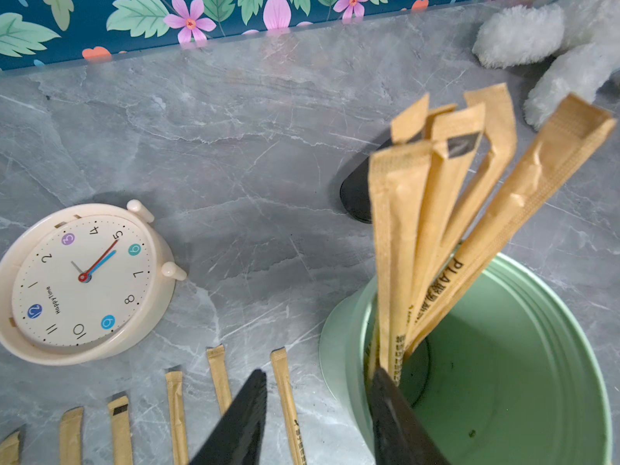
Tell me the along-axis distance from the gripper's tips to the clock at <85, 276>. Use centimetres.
11.7 cm

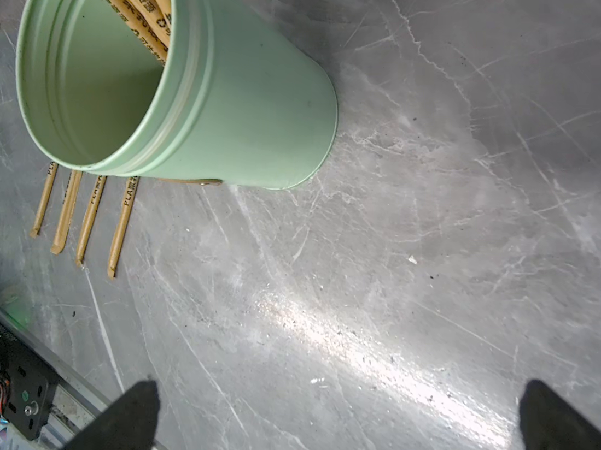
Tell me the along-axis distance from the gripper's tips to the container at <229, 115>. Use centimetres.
10.4 cm

